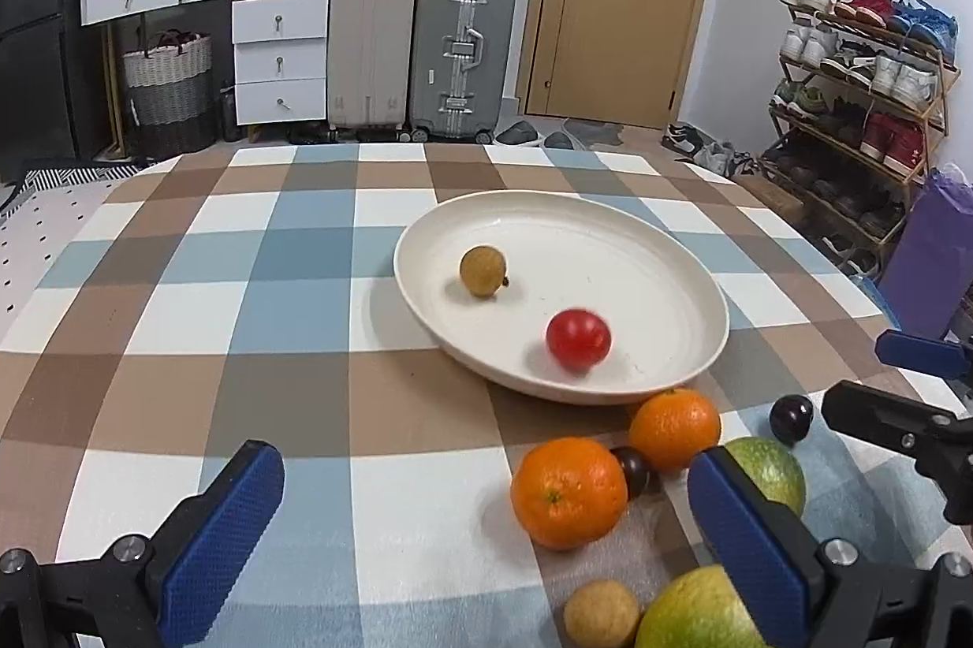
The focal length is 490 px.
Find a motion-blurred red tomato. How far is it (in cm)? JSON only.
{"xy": [579, 340], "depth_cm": 24.1}
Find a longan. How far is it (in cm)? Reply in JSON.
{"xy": [482, 273], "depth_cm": 28.9}
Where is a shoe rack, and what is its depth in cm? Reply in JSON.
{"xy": [869, 87], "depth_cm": 109.5}
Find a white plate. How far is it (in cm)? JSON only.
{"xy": [624, 261], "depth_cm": 35.3}
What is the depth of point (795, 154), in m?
1.62
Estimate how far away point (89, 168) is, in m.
1.45
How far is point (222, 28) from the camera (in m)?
1.51
